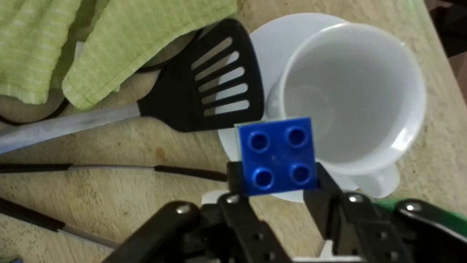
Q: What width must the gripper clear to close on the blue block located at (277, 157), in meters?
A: About 0.033 m, judging by the image.
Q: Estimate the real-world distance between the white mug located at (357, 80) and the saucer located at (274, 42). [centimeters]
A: roughly 8.5 cm
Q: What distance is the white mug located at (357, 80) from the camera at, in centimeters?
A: 26.0 cm from the camera.
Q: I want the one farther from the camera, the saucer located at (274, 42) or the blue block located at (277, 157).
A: The saucer is farther.
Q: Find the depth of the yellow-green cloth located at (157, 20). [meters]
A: Looks like 0.289 m.
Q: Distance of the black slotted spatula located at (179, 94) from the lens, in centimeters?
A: It's 30.5 cm away.
